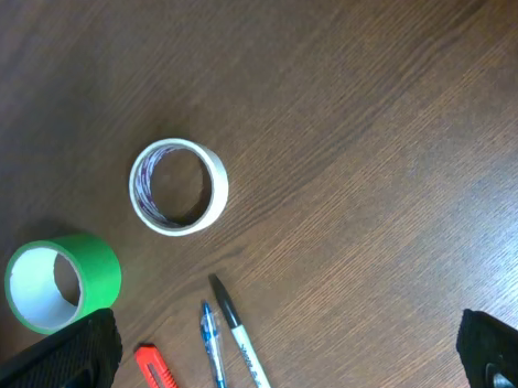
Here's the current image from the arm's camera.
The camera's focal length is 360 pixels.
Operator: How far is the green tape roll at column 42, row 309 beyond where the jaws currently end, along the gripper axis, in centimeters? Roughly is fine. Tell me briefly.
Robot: 20 cm from the fingertips.
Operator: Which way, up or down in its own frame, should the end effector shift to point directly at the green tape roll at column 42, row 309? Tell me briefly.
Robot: Shift down.
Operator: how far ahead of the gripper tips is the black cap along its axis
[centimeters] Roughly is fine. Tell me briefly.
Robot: Still 20 cm.
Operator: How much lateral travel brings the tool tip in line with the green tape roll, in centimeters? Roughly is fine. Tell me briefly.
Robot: Looks like 25 cm to the left.
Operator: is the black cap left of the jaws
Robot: yes
